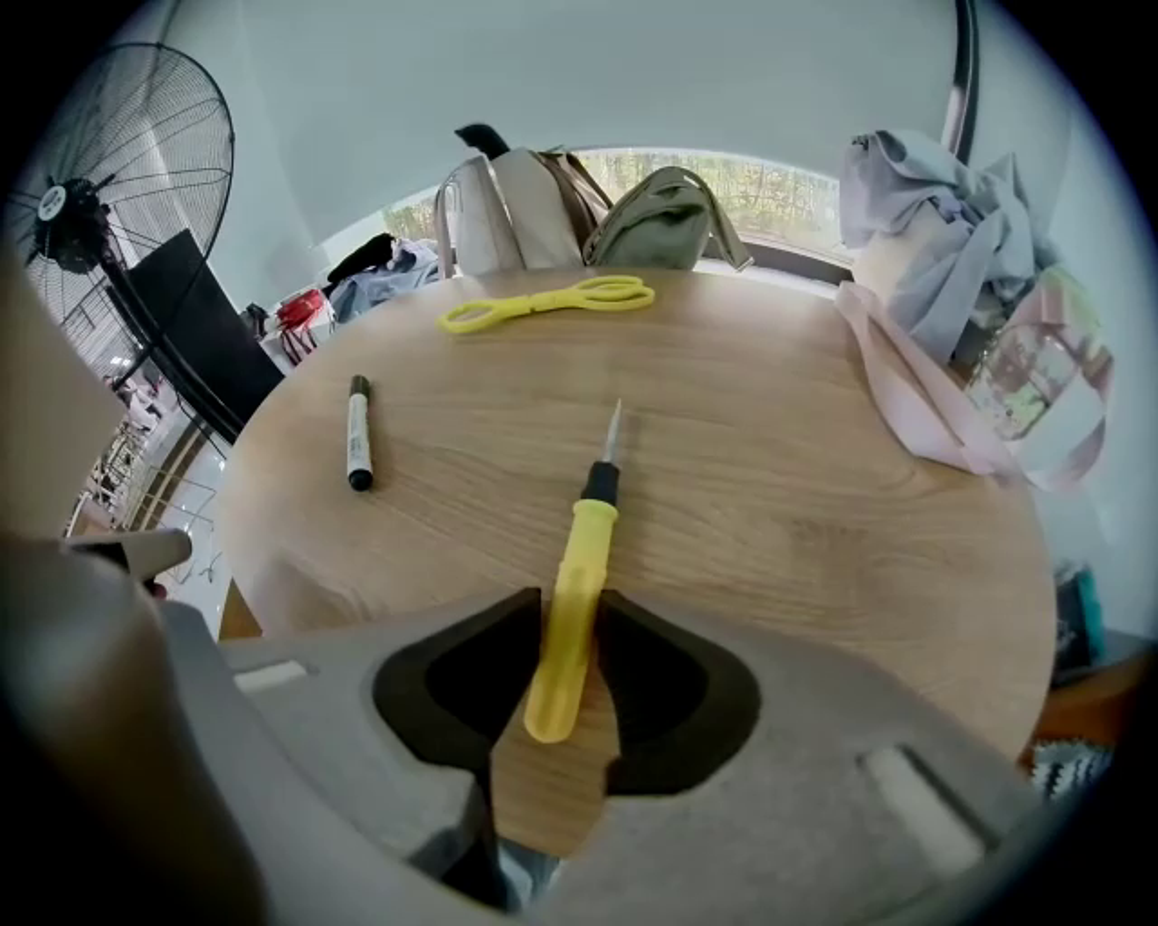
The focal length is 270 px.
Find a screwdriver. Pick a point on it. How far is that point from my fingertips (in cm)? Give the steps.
Where the fingertips would meet: pixel (553, 583), depth ≈ 10.7 cm
Screwdriver: pixel (578, 543), depth ≈ 11.3 cm
Forward = object depth - fingertip depth = 11.3 - 10.7 = 0.6 cm
Right of the fingertips ≈ 1.0 cm
Down from the fingertips ≈ -1.5 cm
Distance = sqrt(forward^2 + right^2 + down^2) = sqrt(0.6^2 + 1.0^2 + (-1.5)^2) = 1.9 cm
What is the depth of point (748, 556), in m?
0.106
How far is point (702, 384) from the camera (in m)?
0.172
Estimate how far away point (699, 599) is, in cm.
10.0
